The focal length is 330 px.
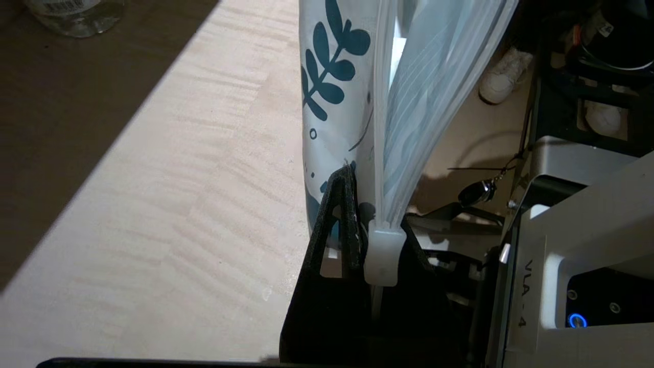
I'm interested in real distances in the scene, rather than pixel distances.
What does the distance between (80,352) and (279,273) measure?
0.384 ft

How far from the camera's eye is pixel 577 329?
219 millimetres

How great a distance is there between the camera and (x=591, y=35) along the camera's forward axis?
15.03 inches

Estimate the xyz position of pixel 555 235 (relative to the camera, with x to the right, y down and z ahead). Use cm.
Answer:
(19.2, 3.8, 27.8)

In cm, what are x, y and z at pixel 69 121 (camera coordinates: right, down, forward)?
(-19.2, -5.1, 24.6)

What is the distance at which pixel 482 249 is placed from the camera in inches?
28.96

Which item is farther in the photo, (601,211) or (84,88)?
(84,88)

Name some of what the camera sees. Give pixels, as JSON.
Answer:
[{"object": "bag", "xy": [331, 102]}]

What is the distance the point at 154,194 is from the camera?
0.23 m

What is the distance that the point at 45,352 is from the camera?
0.605 feet

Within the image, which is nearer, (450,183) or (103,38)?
(103,38)

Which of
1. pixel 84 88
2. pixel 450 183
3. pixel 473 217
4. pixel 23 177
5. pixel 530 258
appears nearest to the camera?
pixel 23 177

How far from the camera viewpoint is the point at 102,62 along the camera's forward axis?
0.883ft

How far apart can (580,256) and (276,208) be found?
0.781 ft

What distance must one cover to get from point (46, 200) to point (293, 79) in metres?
0.19

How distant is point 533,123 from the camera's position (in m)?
0.38

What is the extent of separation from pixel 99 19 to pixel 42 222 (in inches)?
6.71

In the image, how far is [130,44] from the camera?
0.28 metres
